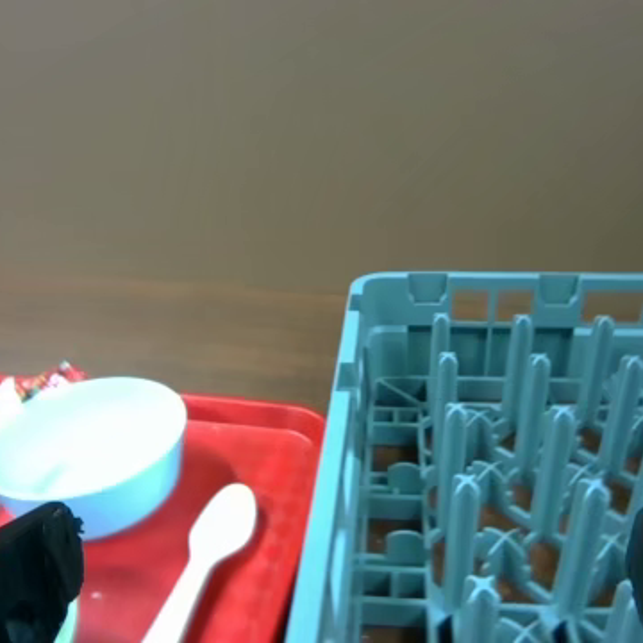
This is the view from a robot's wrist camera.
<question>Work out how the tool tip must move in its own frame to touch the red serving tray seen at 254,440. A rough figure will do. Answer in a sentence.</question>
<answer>In the gripper's frame, the offset from the fingertips to the red serving tray seen at 254,440 is 72 millimetres left, 178 millimetres down and 267 millimetres forward.</answer>
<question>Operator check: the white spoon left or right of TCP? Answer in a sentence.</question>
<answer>The answer is left.</answer>
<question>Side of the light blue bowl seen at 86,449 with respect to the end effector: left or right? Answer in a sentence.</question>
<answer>It's left for the light blue bowl seen at 86,449.</answer>
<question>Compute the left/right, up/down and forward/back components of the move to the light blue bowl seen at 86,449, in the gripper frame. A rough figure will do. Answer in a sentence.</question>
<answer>Measured from the fingertips in the gripper's own frame, the light blue bowl seen at 86,449 lies 182 millimetres left, 171 millimetres down and 246 millimetres forward.</answer>
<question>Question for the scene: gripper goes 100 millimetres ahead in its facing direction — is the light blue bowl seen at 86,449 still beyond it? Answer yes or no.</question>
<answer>yes</answer>
